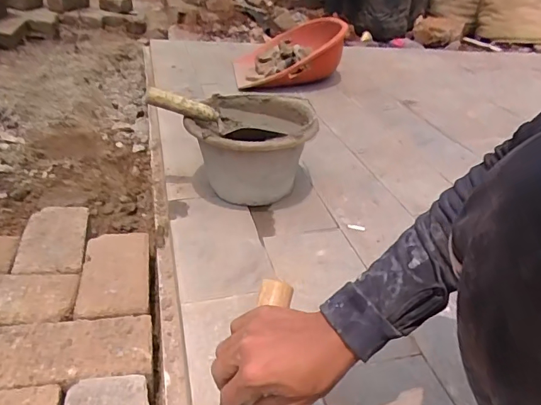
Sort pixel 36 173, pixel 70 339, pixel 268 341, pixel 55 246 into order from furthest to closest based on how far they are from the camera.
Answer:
pixel 36 173, pixel 55 246, pixel 70 339, pixel 268 341

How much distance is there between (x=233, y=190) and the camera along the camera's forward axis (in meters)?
0.875

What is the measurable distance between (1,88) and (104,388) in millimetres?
1405

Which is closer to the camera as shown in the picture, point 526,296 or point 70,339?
point 526,296

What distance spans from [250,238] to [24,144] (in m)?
0.793

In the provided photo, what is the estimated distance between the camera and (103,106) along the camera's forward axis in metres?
1.594

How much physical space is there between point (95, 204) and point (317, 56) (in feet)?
2.677

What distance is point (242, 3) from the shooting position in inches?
102.85

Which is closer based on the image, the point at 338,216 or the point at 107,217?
the point at 338,216

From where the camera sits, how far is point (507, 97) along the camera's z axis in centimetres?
140.3

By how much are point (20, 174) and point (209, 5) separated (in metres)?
1.639

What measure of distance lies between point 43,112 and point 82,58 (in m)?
0.638

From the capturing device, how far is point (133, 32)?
2.476m

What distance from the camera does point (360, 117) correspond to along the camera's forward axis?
1.312 meters

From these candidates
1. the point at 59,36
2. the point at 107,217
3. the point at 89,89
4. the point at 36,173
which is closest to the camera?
the point at 107,217

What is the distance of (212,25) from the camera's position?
235.5 centimetres

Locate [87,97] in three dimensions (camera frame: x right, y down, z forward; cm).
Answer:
(-64.6, -37.0, 163.5)

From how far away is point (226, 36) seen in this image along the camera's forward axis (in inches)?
96.34

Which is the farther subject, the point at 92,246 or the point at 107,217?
the point at 107,217

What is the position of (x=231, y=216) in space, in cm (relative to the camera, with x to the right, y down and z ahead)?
(-7.3, 2.7, 87.5)

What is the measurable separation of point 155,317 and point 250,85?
38.12 inches

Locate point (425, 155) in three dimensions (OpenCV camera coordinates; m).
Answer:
(0.375, -0.115, 1.119)

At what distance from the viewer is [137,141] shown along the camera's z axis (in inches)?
53.16
